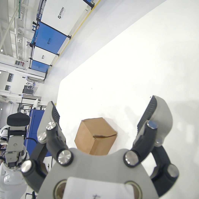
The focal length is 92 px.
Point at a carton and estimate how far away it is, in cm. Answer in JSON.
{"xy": [94, 132], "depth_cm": 22.6}
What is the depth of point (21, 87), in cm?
544.0
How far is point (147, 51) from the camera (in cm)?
24.5
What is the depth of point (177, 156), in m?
0.156
